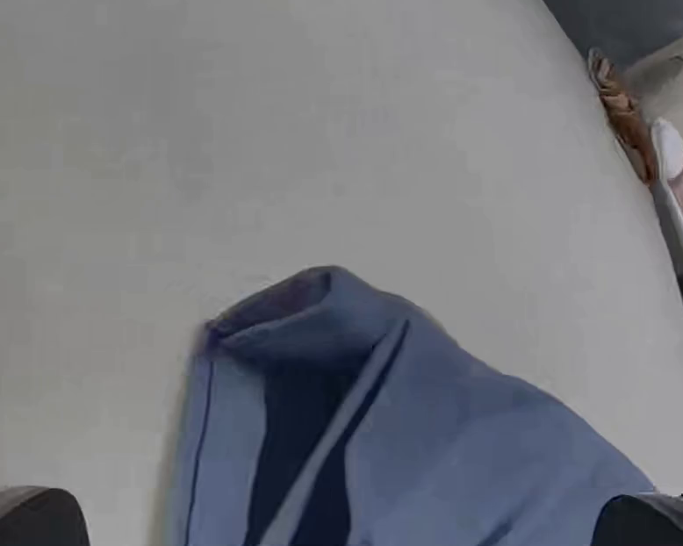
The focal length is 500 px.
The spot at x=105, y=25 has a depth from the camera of 14 cm.
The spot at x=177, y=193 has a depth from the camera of 14 cm.
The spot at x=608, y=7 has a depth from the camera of 242 cm.
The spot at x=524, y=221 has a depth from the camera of 33 cm.
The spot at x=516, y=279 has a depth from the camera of 29 cm.
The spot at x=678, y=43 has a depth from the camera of 245 cm.
